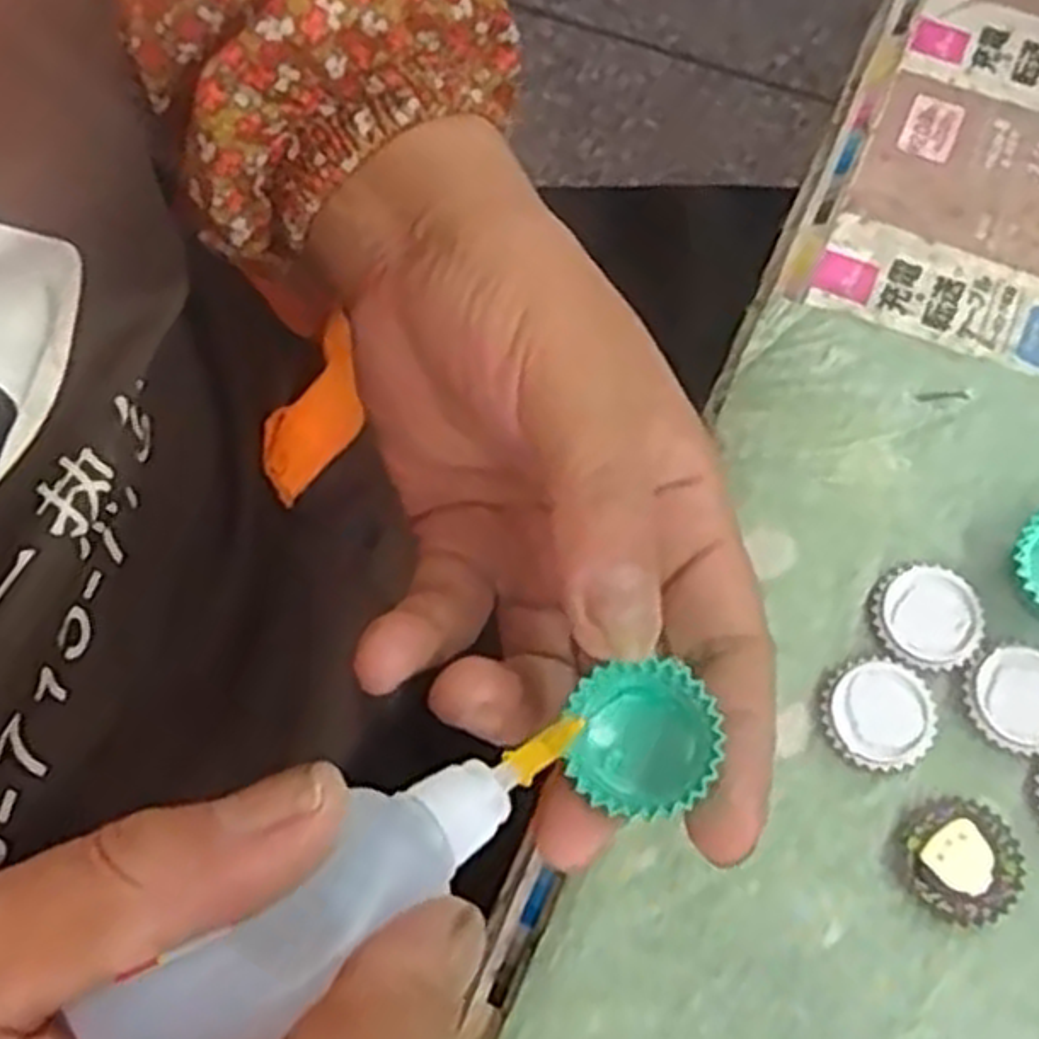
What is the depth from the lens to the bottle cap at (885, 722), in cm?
29.6
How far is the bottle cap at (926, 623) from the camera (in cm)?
30.5
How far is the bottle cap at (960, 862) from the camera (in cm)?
28.2
